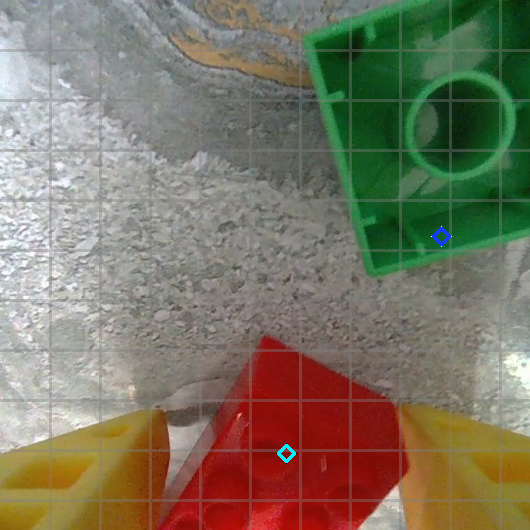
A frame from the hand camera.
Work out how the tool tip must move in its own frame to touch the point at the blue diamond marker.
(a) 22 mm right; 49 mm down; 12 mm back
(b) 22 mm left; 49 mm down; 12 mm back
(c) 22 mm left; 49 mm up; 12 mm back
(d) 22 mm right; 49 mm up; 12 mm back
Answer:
d
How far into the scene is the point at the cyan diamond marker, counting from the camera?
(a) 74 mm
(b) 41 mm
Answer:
a
